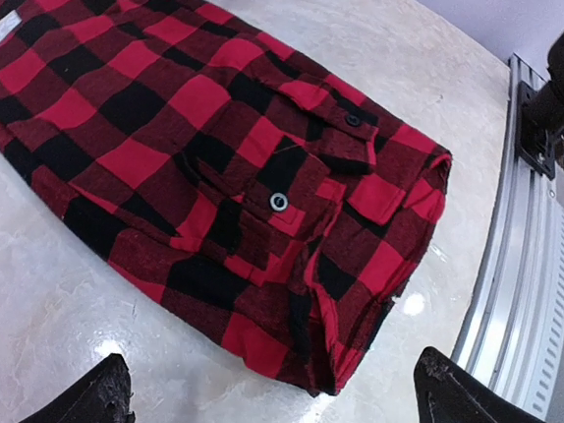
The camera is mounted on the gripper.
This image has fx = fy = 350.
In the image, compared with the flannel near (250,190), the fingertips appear lower.
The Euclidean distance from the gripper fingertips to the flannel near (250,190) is 13.6 centimetres.
